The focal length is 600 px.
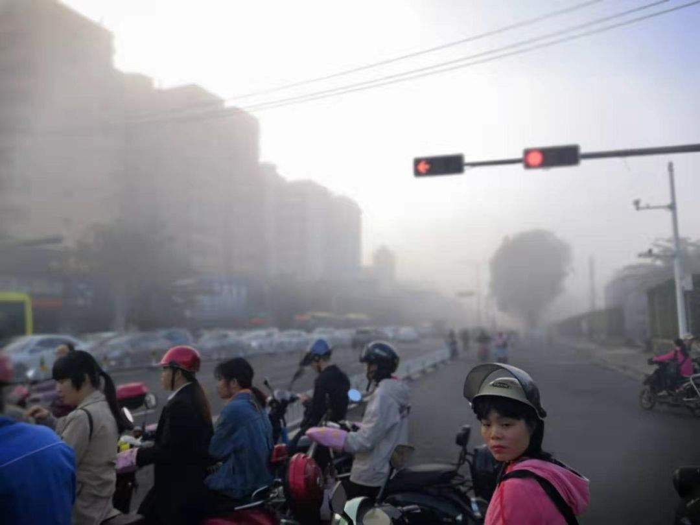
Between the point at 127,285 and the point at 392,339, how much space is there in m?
29.5

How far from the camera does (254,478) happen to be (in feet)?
11.1

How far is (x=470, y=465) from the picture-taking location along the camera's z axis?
3.91 m

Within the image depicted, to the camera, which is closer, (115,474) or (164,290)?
(115,474)

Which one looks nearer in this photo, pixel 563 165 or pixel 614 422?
pixel 614 422

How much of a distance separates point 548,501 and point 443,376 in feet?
16.9

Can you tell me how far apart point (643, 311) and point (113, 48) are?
92.3ft

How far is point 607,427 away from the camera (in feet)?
12.2

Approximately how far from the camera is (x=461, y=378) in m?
4.64

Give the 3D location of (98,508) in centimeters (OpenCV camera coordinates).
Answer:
(-131, 128, 314)

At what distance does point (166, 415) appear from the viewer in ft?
10.9

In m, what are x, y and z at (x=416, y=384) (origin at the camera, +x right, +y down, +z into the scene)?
(0.84, 1.55, 7.66)

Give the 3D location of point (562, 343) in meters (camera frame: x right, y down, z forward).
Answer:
(2.43, 0.93, 6.93)

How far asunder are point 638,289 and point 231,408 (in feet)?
9.43

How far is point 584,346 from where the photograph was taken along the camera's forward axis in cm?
641

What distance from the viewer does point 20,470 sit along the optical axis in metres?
1.88

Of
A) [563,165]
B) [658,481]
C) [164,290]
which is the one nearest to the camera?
[658,481]

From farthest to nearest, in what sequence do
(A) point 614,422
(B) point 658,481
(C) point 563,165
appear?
1. (C) point 563,165
2. (A) point 614,422
3. (B) point 658,481

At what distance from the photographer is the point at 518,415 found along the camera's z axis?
1.86 m

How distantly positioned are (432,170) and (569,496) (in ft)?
20.6

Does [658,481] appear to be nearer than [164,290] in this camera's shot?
Yes

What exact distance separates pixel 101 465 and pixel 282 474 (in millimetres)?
1441

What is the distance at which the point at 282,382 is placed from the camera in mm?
14719
